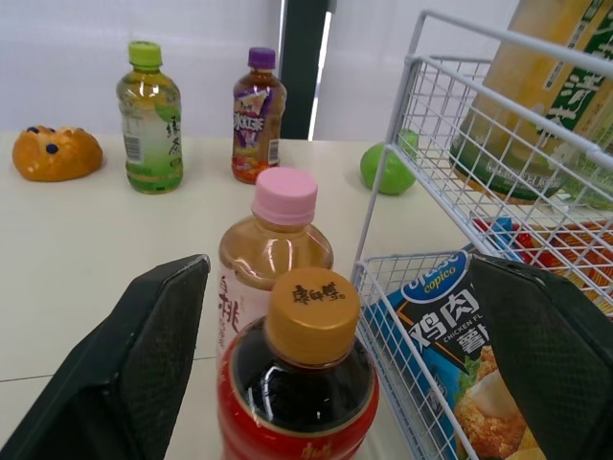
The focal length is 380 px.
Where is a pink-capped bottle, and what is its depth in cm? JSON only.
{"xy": [279, 244], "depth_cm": 18.2}
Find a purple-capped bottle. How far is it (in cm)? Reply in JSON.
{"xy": [257, 115], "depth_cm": 43.4}
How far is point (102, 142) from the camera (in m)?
0.522
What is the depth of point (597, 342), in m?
0.060
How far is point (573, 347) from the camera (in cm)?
6.4
